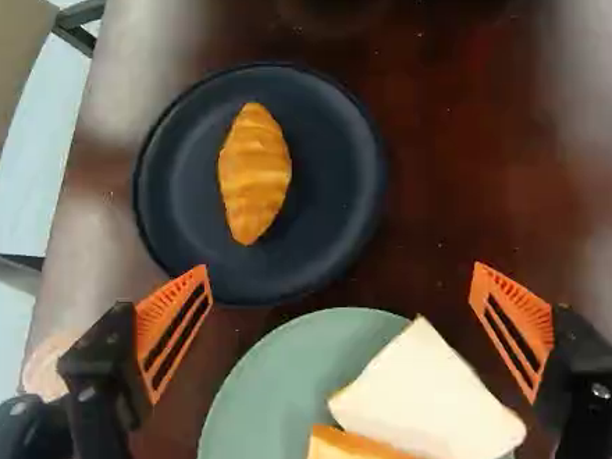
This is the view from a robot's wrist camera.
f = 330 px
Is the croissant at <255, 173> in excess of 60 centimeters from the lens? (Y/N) N
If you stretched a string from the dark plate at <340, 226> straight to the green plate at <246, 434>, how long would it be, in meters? 0.200 meters
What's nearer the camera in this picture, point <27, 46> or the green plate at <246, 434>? the green plate at <246, 434>
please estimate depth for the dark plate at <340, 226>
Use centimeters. 32.5 centimeters
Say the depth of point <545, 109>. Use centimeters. 31.3 centimeters
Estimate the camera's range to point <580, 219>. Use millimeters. 292 millimeters
